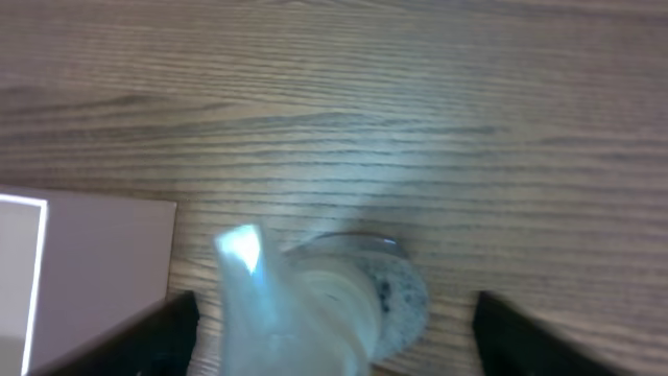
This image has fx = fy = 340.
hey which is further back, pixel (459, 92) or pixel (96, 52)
pixel (96, 52)
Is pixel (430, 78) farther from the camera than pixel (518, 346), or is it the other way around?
pixel (430, 78)
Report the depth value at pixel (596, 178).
approx. 22.2 centimeters
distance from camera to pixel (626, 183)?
approx. 22.0 centimeters
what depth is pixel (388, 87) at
approx. 24.3 centimeters
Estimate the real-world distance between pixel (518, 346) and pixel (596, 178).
approx. 20.9 centimeters
